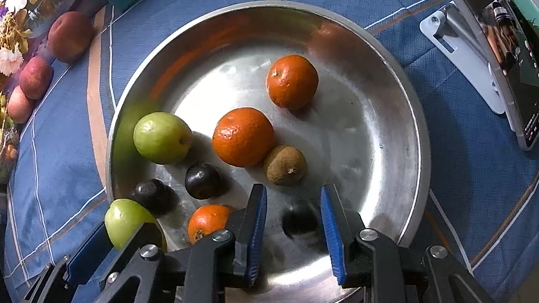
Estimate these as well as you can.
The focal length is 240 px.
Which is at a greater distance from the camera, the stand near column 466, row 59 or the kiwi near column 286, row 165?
stand
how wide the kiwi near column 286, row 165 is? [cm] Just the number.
3
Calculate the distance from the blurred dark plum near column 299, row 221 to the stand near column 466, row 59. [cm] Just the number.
20
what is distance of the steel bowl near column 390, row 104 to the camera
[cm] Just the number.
15
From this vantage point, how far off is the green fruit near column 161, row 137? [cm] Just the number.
14
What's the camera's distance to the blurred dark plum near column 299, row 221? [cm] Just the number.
15
